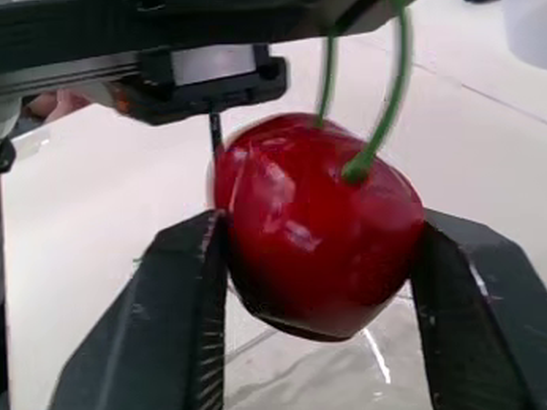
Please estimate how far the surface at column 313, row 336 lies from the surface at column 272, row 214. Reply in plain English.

Going straight from the surface at column 313, row 336 to the surface at column 272, row 214 covers 0.021 meters.

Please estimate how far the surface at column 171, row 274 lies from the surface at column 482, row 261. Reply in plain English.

Going straight from the surface at column 171, row 274 to the surface at column 482, row 261 covers 0.036 meters.

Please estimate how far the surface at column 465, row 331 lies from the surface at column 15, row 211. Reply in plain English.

Going straight from the surface at column 465, row 331 to the surface at column 15, row 211 covers 0.562 meters.

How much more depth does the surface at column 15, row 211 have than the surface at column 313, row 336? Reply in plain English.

In this image, the surface at column 15, row 211 is behind the surface at column 313, row 336 by roughly 0.477 meters.

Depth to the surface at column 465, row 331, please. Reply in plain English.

The distance from the camera to the surface at column 465, row 331 is 0.071 meters.

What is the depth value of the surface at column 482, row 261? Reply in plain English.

Relative to the camera, the surface at column 482, row 261 sits at a depth of 0.072 meters.

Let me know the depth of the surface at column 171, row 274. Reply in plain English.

Relative to the camera, the surface at column 171, row 274 sits at a depth of 0.071 meters.

